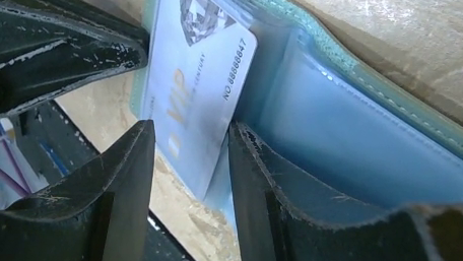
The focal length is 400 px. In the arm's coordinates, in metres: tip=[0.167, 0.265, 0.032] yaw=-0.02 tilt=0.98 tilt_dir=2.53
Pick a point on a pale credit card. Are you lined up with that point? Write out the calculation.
Pale credit card: pixel (201, 50)
Where the gripper would land if lowered vertically: (206, 122)
Error right in the image ≈ -0.004 m
Error up in the image ≈ 0.028 m
Image right, in the arm's axes = (cos(yaw), sin(yaw)) = (cos(-0.02), sin(-0.02)) = (1.000, -0.020)
Image up, in the arm's axes = (-sin(yaw), cos(yaw)) = (0.020, 1.000)
Move = error right × image right + error up × image up = -0.004 × (1.000, -0.020) + 0.028 × (0.020, 1.000) = (-0.003, 0.028) m
Goal = tip + move = (0.167, 0.265) + (-0.003, 0.028) = (0.164, 0.293) m
Length of the move = √((-0.003)² + 0.028²) = 0.028 m
Lined up (within 0.02 m)? 0.028 ≥ 0.02, so no
